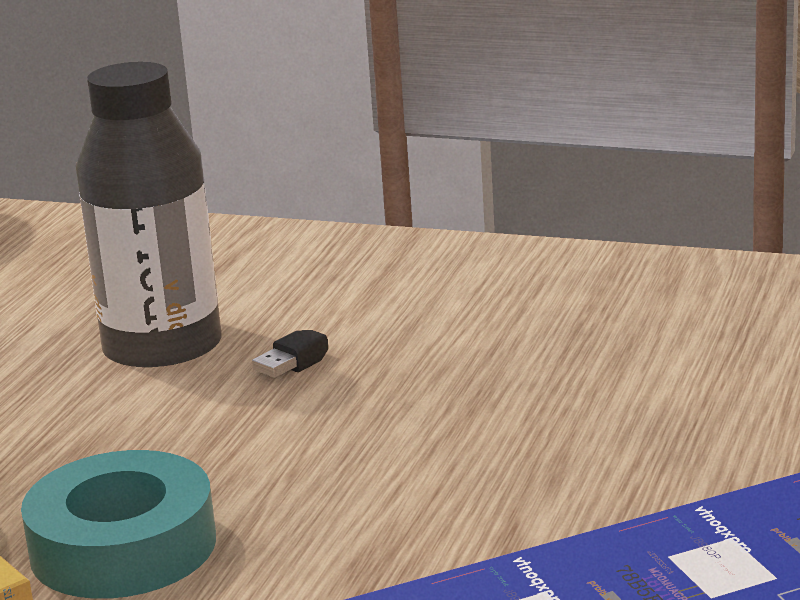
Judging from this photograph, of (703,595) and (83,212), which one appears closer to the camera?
(703,595)

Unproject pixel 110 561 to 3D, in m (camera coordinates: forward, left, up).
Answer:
(0.581, 0.089, -0.080)

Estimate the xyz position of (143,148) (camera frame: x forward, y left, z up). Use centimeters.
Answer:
(70.3, 9.5, 5.6)

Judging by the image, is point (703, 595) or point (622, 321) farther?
point (622, 321)

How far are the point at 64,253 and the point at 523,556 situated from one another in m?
0.343

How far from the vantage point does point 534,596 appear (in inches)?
21.82

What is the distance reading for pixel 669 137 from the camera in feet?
5.925

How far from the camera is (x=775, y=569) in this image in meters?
0.559

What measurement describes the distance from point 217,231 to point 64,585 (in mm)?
294

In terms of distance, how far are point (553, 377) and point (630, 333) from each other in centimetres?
4.7

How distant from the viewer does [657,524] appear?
0.586 meters

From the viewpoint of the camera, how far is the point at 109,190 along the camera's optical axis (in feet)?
2.312

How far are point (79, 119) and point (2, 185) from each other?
14.64 inches

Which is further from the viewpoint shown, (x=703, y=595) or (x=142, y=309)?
(x=142, y=309)

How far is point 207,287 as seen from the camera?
735 mm

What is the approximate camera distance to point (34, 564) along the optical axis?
59.8cm

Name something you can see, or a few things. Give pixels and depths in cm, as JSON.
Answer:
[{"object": "bottle", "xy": [146, 222], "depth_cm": 70.9}, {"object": "USB stick", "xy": [292, 353], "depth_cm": 71.8}]

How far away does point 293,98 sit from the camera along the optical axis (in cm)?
305.1
